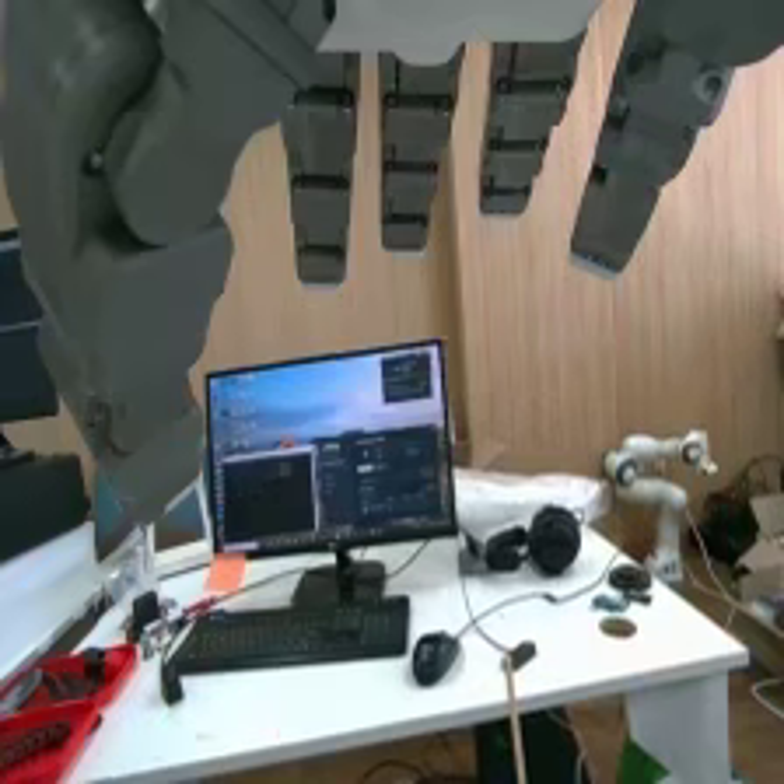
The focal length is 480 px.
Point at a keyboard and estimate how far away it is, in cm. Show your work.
Pixel: (372, 631)
Opposite edges: (182, 646), (409, 627)
Apparent span = √((409 − 182)² + (646 − 627)²) = 228 px
Actual span ≈ 43.0 cm
Depth = focal length × actual span ÷ apparent span = 480 × 43.0 ÷ 228 = 90.5 cm
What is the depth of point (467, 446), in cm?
230.7
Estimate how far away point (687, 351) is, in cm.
281.8
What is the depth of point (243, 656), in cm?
85.0
